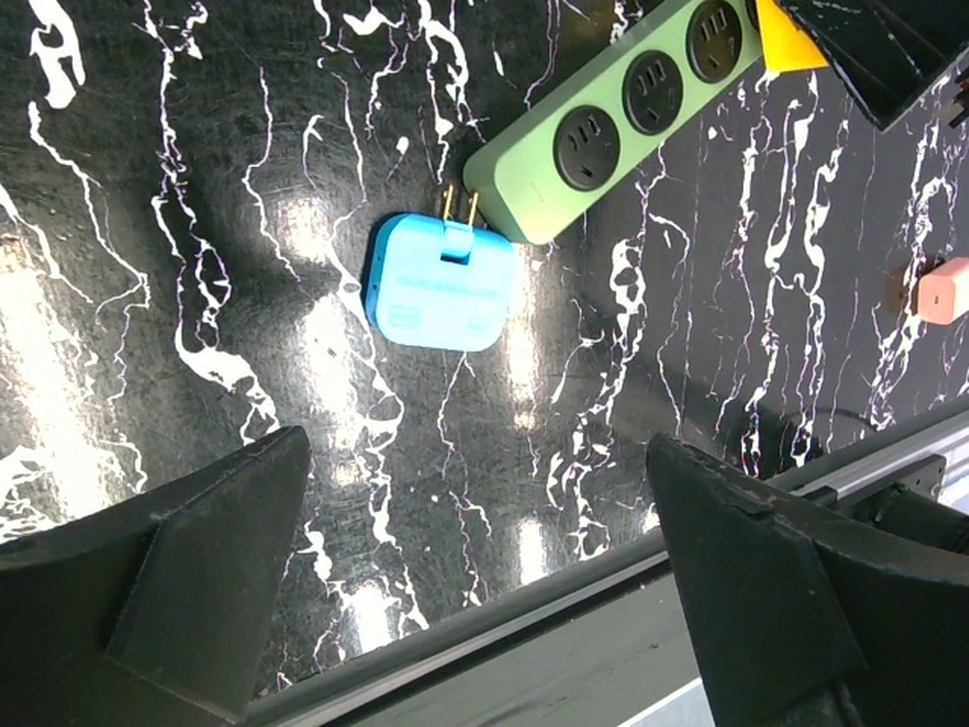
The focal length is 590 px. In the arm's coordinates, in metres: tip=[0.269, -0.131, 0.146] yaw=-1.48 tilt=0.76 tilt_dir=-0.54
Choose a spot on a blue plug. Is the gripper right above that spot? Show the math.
Blue plug: at (442, 283)
Where the gripper would land: (333, 338)
Offset right in the picture ≈ 0.045 m
Offset up in the picture ≈ 0.024 m
Picture right, in the arm's axes = (cos(yaw), sin(yaw)) = (cos(-1.48), sin(-1.48)) = (0.091, -0.996)
Picture up, in the arm's axes = (-sin(yaw), cos(yaw)) = (0.996, 0.091)
Move = offset right * picture right + offset up * picture up = 0.045 * (0.091, -0.996) + 0.024 * (0.996, 0.091) = (0.028, -0.043) m
New position = tip + move = (0.269, -0.131) + (0.028, -0.043) = (0.297, -0.174) m
Length of the move = sqrt(0.028^2 + (-0.043)^2) = 0.051 m
Lined up (within 0.02 m)? 0.051 >= 0.02, so no
